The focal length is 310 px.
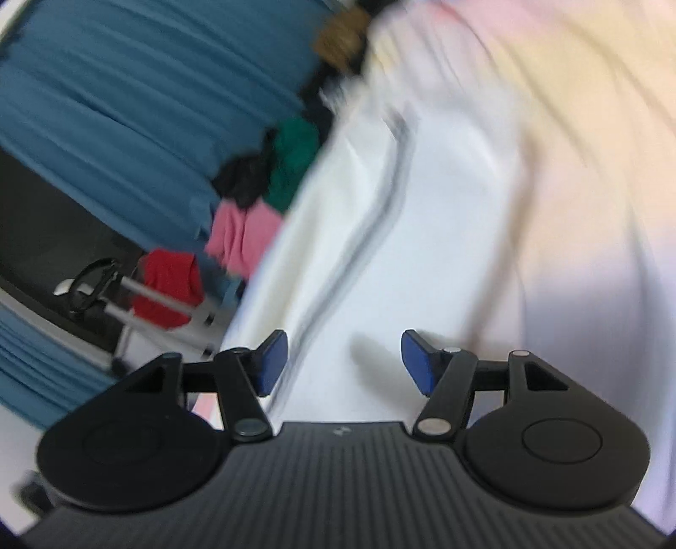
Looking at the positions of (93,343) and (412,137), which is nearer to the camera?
(412,137)

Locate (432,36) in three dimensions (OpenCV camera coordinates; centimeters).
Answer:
(11.2, -29.3, 30.7)

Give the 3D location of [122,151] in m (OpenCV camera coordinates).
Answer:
(-1.056, -0.556, 1.146)

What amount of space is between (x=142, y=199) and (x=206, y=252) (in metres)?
0.454

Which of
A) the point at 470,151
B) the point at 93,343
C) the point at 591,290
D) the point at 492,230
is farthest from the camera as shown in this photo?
the point at 93,343

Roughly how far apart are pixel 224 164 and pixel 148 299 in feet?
2.205

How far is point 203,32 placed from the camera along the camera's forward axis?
45.31 inches

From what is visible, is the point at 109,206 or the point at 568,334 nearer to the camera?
the point at 568,334

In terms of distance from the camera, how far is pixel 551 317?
0.124m

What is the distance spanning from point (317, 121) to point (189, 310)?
34.18 inches

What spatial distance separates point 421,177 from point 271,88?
1.514 m

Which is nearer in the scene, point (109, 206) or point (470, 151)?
point (470, 151)

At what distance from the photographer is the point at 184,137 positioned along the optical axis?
1.292 m

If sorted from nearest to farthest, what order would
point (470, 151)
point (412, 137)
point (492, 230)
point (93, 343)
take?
1. point (492, 230)
2. point (470, 151)
3. point (412, 137)
4. point (93, 343)

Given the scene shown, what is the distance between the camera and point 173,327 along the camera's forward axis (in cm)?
116.4

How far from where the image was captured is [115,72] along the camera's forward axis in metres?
1.000

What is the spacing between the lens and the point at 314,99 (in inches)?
42.12

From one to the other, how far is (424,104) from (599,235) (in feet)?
0.733

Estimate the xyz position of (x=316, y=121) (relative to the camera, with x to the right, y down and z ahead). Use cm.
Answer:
(-9.1, -48.3, 95.3)

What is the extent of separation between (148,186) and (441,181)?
1.473 metres

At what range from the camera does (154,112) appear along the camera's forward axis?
118.3 cm

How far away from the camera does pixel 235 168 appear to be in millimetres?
1194

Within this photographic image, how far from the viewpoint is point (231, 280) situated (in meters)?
1.264
